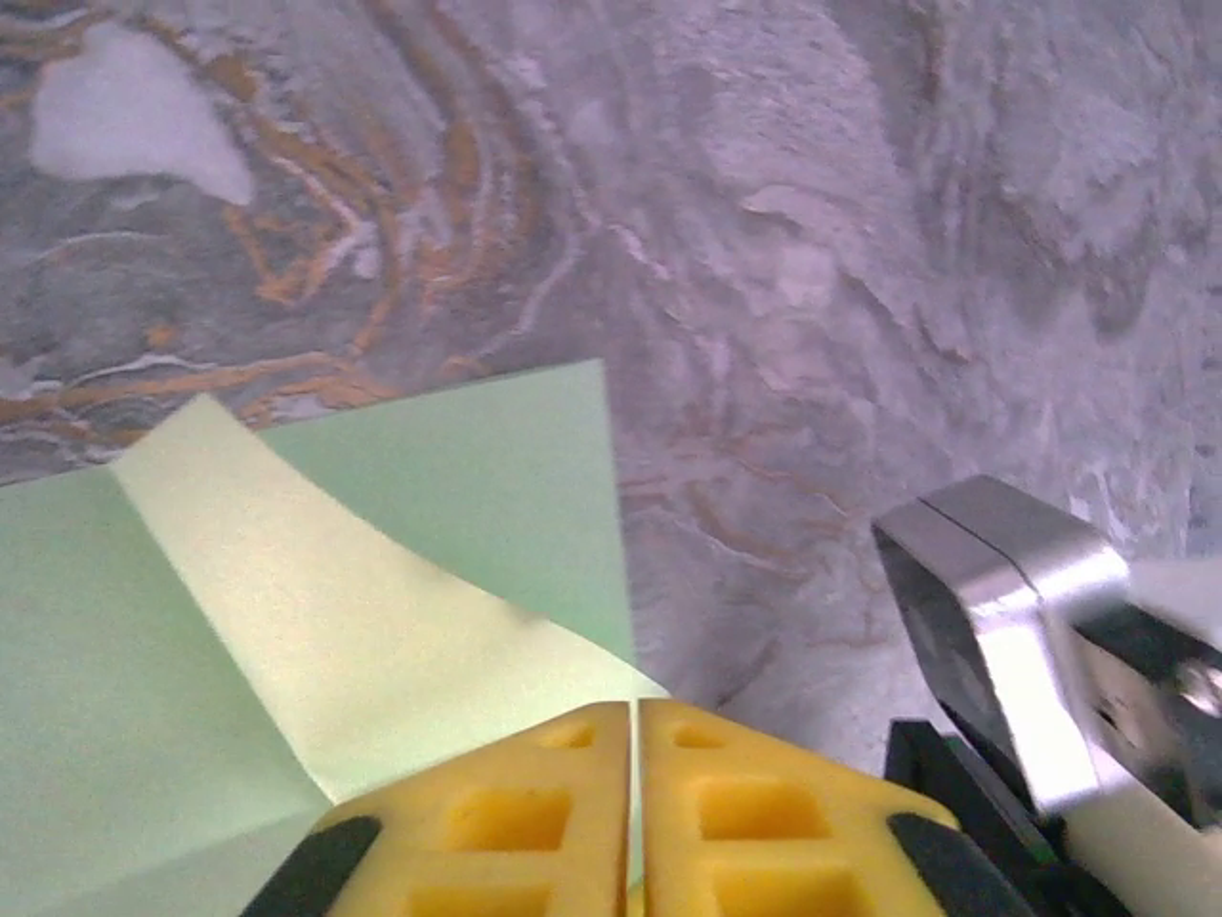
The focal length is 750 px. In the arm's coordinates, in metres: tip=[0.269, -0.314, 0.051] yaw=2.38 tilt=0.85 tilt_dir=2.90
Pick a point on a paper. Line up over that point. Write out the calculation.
Paper: at (149, 772)
Spot straight below the gripper: (470, 670)
Offset right in the picture ≈ -0.044 m
Offset up in the picture ≈ -0.002 m
Picture right, in the arm's axes = (cos(yaw), sin(yaw)) = (cos(2.38), sin(2.38)) = (-0.724, 0.690)
Picture up, in the arm's axes = (-sin(yaw), cos(yaw)) = (-0.690, -0.724)
Move = offset right × picture right + offset up × picture up = -0.044 × (-0.724, 0.690) + (-0.002) × (-0.690, -0.724) = (0.033, -0.029) m
New position = tip + move = (0.269, -0.314) + (0.033, -0.029) = (0.302, -0.343) m
Length of the move = √(0.033² + (-0.029)²) = 0.044 m
Lined up already (within 0.02 m)? 0.044 ≥ 0.02, so no
